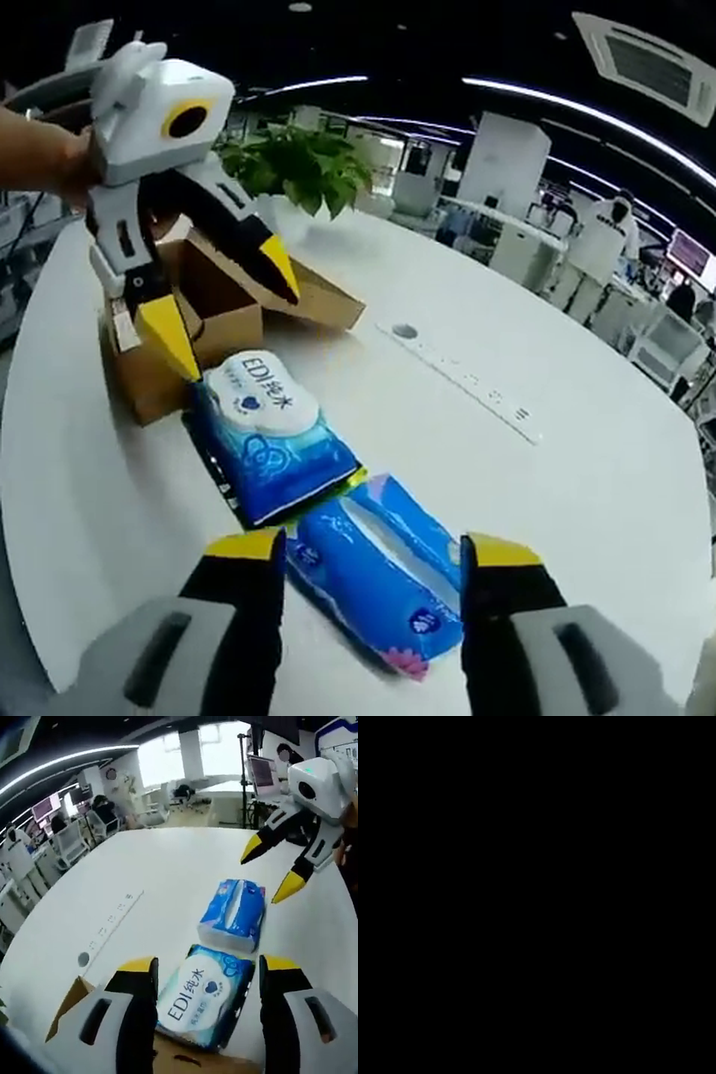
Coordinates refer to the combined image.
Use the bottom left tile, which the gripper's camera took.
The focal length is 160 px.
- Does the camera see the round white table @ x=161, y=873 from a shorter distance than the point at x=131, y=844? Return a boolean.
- True
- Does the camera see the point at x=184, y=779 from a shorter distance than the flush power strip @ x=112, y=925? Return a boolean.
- False
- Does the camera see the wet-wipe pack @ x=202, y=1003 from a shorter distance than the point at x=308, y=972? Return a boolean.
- True
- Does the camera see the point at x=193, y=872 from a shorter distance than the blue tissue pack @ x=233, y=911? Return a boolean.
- False
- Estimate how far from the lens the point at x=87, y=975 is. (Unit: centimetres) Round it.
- Somewhere near 27 cm.
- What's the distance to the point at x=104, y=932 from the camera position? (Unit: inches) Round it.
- Looks like 14 in.
